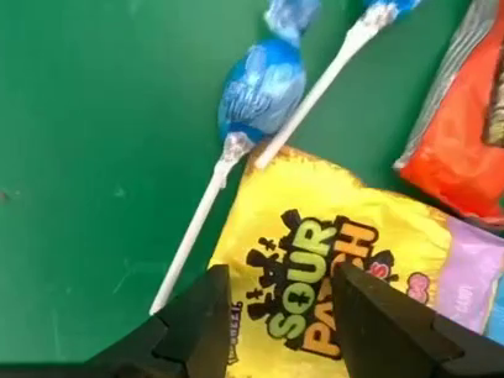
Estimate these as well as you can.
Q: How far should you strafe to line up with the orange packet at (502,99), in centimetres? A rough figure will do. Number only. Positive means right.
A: 5
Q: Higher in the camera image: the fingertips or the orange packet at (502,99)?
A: the orange packet at (502,99)
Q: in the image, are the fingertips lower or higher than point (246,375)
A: higher
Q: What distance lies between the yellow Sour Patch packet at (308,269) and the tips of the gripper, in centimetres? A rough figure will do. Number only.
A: 1
